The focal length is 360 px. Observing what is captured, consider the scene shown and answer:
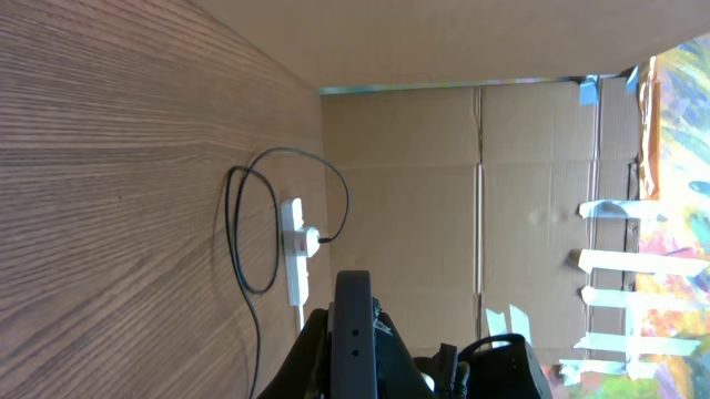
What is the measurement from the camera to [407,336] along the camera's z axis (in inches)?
43.48

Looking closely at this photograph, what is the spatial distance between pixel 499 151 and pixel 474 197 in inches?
5.71

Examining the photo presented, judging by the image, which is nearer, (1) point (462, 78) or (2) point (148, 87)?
(2) point (148, 87)

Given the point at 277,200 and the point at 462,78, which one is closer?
the point at 277,200

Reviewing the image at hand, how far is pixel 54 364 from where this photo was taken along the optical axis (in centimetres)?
22.8

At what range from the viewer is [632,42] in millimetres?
639

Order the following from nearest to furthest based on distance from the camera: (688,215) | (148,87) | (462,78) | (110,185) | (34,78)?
(34,78)
(110,185)
(148,87)
(462,78)
(688,215)

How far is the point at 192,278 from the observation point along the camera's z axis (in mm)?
380

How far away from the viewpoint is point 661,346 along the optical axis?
3.342ft

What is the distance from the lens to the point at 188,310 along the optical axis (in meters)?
0.370

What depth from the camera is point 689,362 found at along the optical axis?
1.018m

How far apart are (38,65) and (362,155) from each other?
846 mm

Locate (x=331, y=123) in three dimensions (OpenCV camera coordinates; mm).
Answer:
(-71, -221, 1039)

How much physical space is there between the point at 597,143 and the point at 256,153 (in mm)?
893

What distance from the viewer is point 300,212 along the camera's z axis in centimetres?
69.7

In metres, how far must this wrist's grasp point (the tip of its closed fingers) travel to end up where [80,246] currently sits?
0.245

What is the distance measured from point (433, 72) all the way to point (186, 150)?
612 millimetres

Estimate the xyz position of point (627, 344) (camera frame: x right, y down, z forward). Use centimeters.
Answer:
(78.3, 41.5, 102.9)

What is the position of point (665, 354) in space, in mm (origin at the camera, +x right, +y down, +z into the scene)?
(884, 440, 1021)

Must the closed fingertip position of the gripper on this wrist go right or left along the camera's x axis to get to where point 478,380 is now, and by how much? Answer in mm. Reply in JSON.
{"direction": "right", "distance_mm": 94}

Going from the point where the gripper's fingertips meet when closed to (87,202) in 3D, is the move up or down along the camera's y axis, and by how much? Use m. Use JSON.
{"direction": "up", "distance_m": 0.032}

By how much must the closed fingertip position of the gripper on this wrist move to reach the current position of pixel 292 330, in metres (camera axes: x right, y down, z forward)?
(-0.123, 0.221, 0.608)

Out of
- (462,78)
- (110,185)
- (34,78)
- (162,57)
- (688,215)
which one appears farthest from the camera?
(688,215)

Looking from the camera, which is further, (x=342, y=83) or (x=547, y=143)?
(x=547, y=143)

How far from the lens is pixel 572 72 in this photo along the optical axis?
2.853 feet

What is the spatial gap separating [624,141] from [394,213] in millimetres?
638

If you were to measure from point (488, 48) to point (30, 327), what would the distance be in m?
0.700
